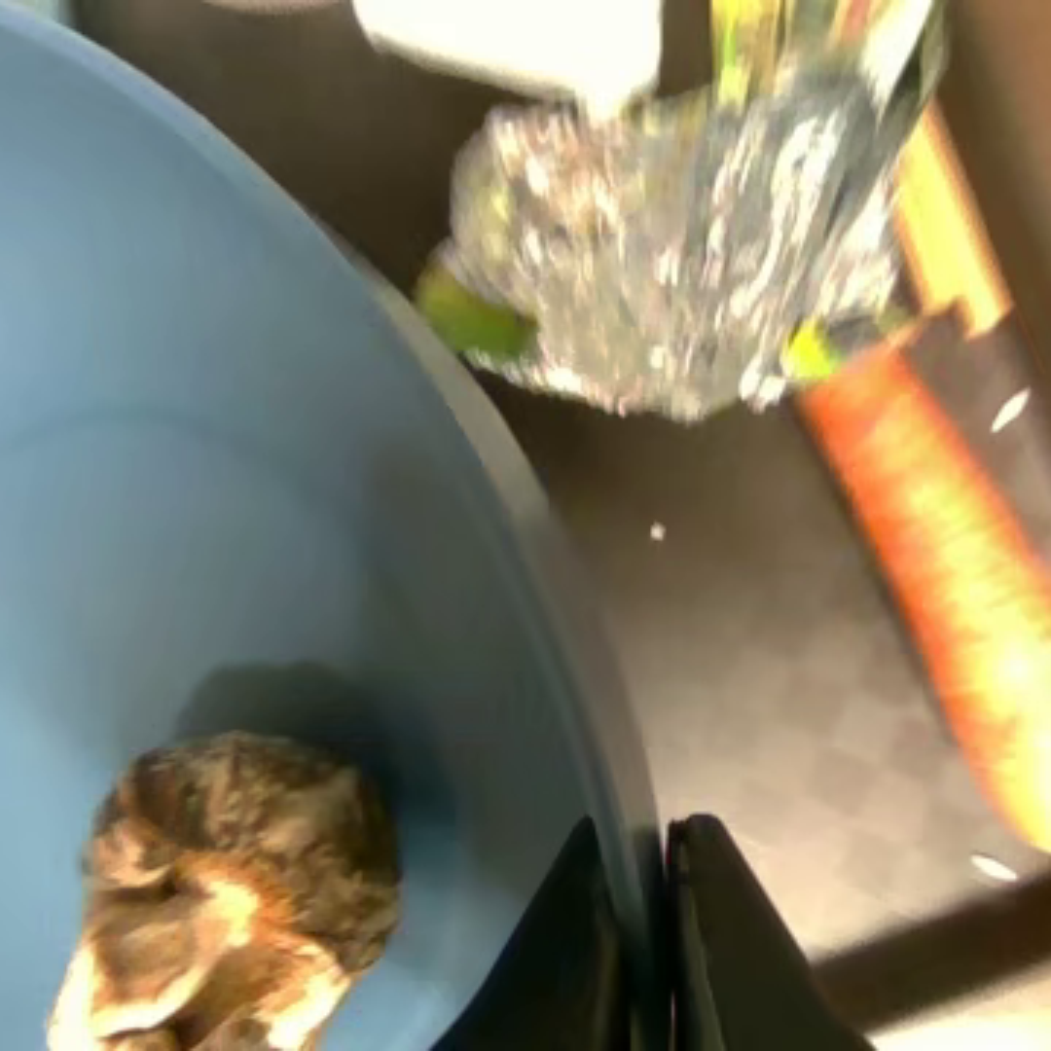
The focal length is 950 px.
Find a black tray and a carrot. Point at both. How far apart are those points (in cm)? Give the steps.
Black tray: pixel (795, 740), depth: about 19.6 cm
Carrot: pixel (1046, 740), depth: about 16.9 cm
Offset across the image: about 4.1 cm
Depth offset = 19.6 - 16.9 = 2.7 cm
Total distance = sqrt(offset across the image^2 + depth offset^2) = sqrt(4.1^2 + 2.7^2) = 4.9 cm
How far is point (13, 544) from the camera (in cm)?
12.6
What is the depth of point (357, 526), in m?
0.110
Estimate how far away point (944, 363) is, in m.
0.202
